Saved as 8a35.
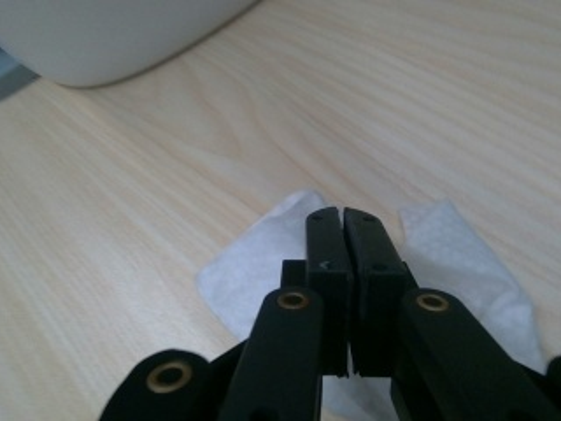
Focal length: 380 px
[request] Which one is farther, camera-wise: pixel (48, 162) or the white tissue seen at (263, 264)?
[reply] Pixel (48, 162)
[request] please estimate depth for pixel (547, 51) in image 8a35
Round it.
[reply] Around 6in
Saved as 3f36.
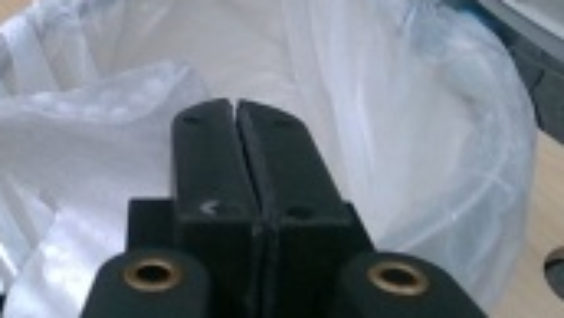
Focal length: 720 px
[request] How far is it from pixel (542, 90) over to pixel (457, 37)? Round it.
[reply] Around 54in
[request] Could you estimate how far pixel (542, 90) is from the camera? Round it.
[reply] Around 63in
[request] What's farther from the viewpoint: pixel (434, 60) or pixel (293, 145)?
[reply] Pixel (434, 60)
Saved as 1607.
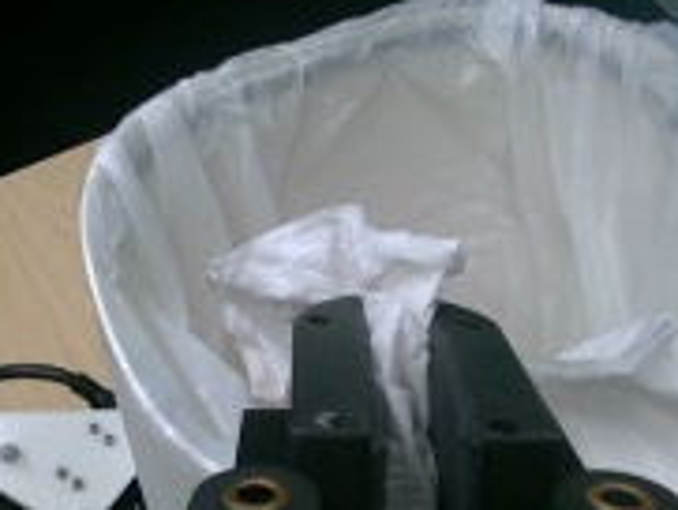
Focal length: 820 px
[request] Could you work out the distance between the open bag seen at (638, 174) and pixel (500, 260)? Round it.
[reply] Around 4in
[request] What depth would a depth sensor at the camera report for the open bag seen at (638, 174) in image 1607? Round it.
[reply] Around 12in
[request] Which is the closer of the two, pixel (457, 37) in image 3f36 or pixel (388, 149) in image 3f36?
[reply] Pixel (457, 37) in image 3f36
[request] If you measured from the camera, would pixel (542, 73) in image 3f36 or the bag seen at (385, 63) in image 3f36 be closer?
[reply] The bag seen at (385, 63) in image 3f36
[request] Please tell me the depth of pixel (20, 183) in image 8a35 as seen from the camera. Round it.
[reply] Around 7in
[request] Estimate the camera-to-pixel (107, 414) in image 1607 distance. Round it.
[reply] Around 12in
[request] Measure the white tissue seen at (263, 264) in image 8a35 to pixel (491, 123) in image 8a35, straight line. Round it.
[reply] Around 4in
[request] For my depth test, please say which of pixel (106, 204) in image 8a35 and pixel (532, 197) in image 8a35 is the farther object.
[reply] Pixel (106, 204) in image 8a35
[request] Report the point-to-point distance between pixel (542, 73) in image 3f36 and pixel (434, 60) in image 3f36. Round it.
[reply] Around 55in
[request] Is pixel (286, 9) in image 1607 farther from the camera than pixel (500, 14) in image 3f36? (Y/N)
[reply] Y
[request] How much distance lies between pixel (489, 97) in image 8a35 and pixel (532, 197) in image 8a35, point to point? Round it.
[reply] Around 2in
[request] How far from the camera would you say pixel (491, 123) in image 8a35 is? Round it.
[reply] Around 6in
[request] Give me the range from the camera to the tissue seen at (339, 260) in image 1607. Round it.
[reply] Around 4in
